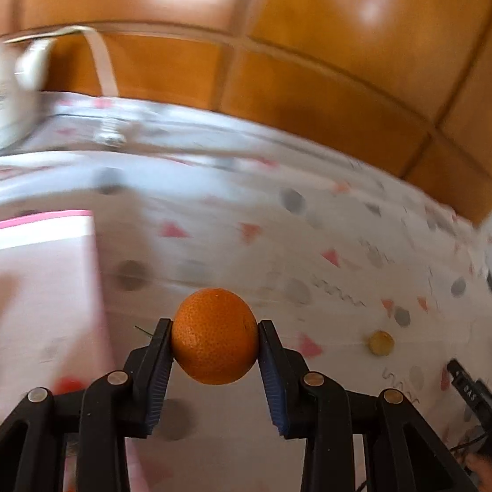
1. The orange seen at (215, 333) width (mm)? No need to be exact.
I'd estimate 34 millimetres.
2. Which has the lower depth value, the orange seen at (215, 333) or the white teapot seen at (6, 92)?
The orange is in front.
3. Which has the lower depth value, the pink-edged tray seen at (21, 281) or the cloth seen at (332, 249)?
Pretty sure it's the pink-edged tray.
